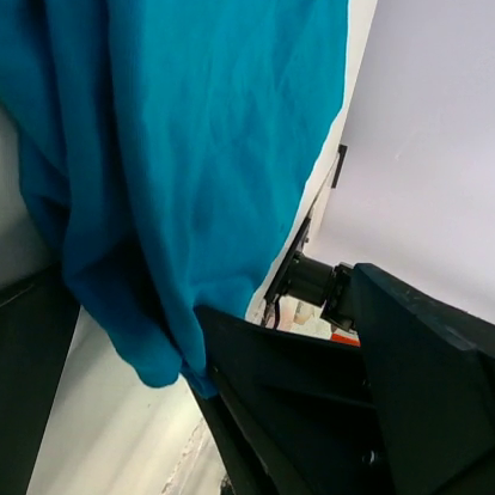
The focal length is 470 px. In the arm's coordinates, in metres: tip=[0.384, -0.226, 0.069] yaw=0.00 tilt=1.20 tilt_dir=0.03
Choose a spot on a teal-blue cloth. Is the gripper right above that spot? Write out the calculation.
Teal-blue cloth: pixel (163, 59)
Going straight down, the gripper lands at: (178, 258)
Offset right in the picture ~ 0.015 m (measured parallel to the ground, though from here the point appears left of the landing spot)
Offset up in the picture ~ 0.062 m
Picture right, in the arm's axes = (cos(yaw), sin(yaw)) = (cos(0.00), sin(0.00)) = (1.000, 0.000)
Picture up, in the arm's axes = (-sin(yaw), cos(yaw)) = (0.000, 1.000)
Move = offset right * picture right + offset up * picture up = 0.015 * (1.000, 0.000) + 0.062 * (0.000, 1.000) = (0.015, 0.062) m
New position = tip + move = (0.384, -0.226) + (0.015, 0.062) = (0.399, -0.164) m
Length of the move = sqrt(0.015**2 + 0.062**2) = 0.064 m
Lined up (within 0.02 m)? 0.064 >= 0.02, so no
